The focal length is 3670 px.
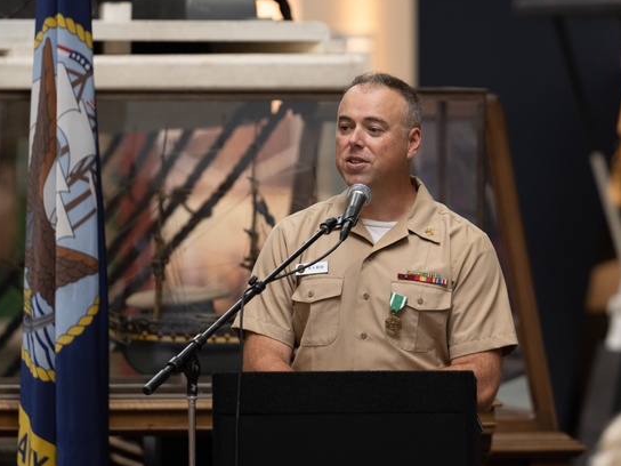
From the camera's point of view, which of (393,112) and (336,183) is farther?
(336,183)

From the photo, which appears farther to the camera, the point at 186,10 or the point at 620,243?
the point at 620,243

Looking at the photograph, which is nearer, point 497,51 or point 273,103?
point 273,103

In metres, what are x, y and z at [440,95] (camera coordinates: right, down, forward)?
(0.40, -0.42, 11.21)

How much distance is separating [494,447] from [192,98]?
5.39 ft

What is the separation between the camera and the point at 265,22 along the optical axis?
37.2 feet

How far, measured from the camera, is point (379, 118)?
8578 millimetres

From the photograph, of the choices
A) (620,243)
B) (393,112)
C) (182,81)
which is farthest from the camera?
(620,243)

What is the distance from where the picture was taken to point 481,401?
8.67 metres

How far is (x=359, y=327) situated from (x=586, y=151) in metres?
14.3

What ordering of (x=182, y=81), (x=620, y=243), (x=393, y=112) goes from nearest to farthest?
(x=393, y=112) < (x=182, y=81) < (x=620, y=243)

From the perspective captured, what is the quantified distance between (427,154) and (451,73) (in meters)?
11.6

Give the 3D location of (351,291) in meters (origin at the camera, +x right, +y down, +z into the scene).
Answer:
(0.10, 0.14, 8.84)

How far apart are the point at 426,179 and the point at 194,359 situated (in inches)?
141

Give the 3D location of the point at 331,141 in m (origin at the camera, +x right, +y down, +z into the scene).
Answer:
(0.06, -0.27, 10.96)

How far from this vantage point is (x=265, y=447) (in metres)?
7.80

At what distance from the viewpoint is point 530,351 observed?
1221cm

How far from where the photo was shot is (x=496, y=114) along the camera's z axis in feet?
38.2

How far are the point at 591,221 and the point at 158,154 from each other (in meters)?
12.3

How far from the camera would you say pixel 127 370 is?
10.6m

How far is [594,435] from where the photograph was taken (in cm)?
2118

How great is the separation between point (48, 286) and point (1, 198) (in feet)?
3.41

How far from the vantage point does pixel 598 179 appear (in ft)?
69.7
